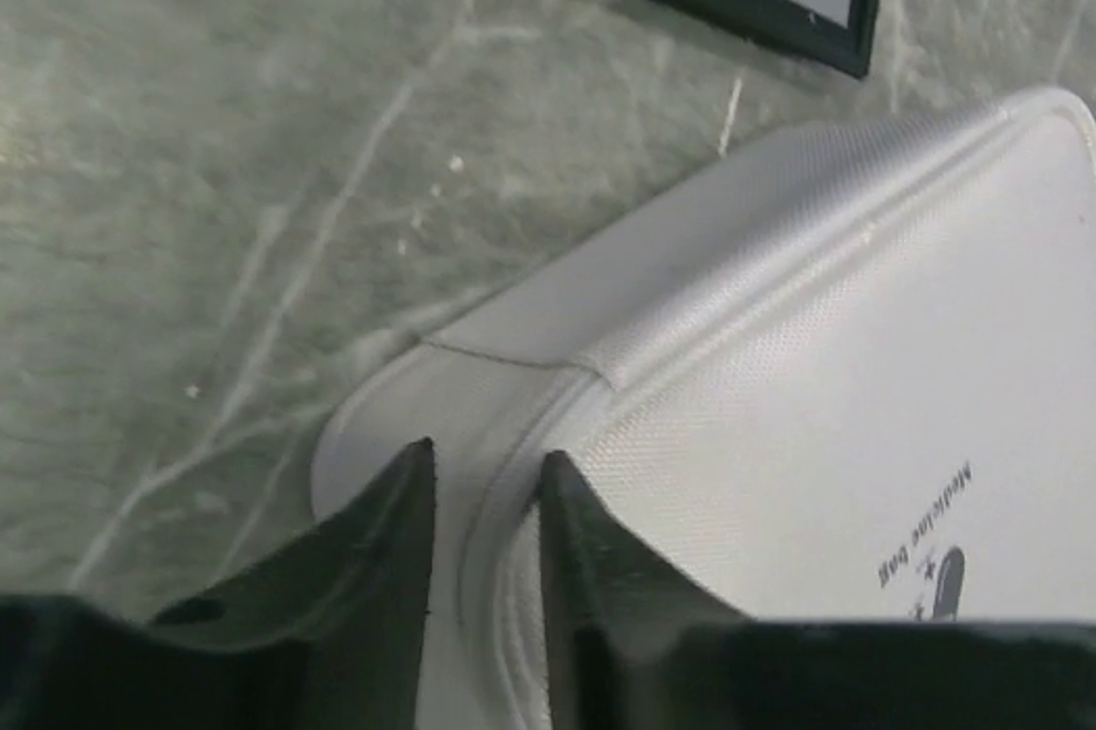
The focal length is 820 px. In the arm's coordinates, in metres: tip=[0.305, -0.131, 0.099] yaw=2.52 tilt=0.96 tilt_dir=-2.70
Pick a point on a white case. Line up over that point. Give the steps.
White case: at (831, 372)
Going straight down, the gripper lands at: (454, 454)
Error right in the image ~ 0.091 m
Error up in the image ~ 0.014 m
Image right, in the arm's axes = (cos(yaw), sin(yaw)) = (cos(2.52), sin(2.52)) = (-0.813, 0.582)
Image up, in the arm's axes = (-sin(yaw), cos(yaw)) = (-0.582, -0.813)
Move = error right * image right + error up * image up = 0.091 * (-0.813, 0.582) + 0.014 * (-0.582, -0.813) = (-0.082, 0.042) m
Goal = tip + move = (0.305, -0.131) + (-0.082, 0.042) = (0.223, -0.089) m
Distance to move = sqrt((-0.082)**2 + 0.042**2) = 0.092 m
Lined up to begin with (within 0.02 m)? 0.092 >= 0.02, so no
